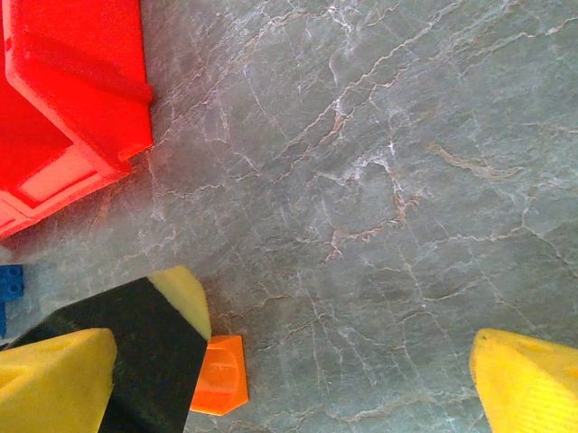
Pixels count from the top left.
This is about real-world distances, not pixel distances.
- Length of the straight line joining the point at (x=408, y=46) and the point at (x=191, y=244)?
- 14.8 cm
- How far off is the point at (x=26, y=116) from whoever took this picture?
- 26.1 cm
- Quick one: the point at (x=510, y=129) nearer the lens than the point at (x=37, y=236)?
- yes
